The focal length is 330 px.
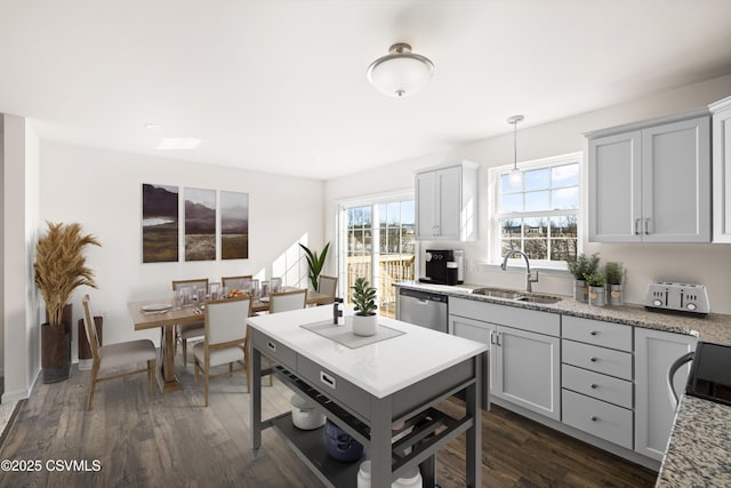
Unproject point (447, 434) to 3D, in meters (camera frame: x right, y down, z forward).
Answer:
(0.37, 0.87, 1.50)

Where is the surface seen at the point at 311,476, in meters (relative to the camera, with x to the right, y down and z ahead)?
(-0.34, 1.46, 2.07)

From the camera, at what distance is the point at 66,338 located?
3.39 m

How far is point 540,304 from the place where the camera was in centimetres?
257

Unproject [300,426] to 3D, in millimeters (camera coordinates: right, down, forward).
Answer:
(-398, 1126, 2025)

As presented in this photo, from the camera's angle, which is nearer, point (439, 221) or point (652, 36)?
point (652, 36)

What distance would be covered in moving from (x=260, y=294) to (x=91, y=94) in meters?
2.41

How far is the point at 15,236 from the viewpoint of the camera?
2.91 m

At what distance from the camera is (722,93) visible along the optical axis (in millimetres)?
2242

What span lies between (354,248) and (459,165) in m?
2.60

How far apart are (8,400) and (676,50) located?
18.5ft

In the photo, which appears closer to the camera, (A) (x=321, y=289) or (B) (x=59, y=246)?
(B) (x=59, y=246)

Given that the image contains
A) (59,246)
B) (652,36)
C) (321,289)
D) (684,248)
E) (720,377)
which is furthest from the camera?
(321,289)

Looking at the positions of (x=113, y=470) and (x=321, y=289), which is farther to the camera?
(x=321, y=289)

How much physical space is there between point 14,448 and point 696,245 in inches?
195

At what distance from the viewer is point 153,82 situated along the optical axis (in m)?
2.31

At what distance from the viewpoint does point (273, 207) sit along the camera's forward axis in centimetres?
543

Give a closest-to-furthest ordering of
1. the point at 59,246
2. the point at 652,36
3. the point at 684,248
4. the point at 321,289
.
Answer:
the point at 652,36
the point at 684,248
the point at 59,246
the point at 321,289

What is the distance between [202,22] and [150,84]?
3.06ft

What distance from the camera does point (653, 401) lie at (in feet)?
6.75

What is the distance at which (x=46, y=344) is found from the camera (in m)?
3.21

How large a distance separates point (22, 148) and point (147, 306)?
1778mm

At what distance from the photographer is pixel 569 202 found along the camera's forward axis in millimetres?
3068
